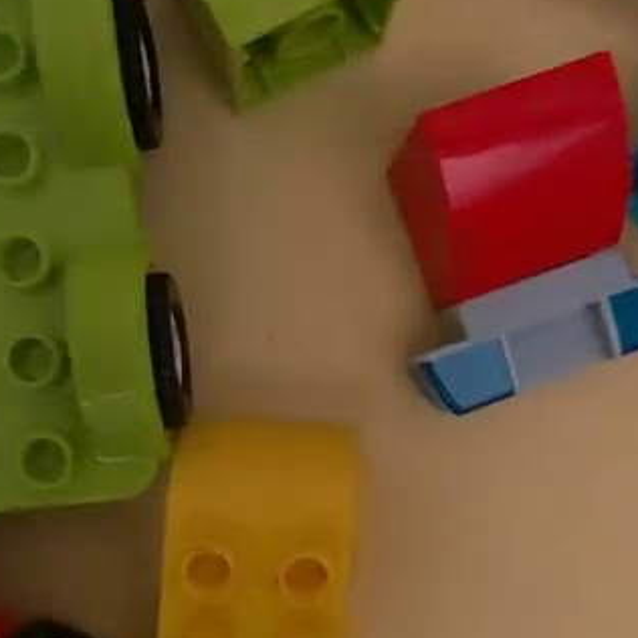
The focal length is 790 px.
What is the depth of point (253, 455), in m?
0.14
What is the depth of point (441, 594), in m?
0.16
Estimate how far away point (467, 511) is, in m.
0.16
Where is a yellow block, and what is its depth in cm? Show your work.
Location: (255, 590)
Edges: (163, 584), (346, 595)
Size in pixels = sqrt((346 - 163)**2 + (595 - 584)**2) = 183 px
Physical size ~ 3.1 cm
Distance from the camera = focal length * physical size / size in pixels = 790 * 3.1 / 183 = 13.4 cm
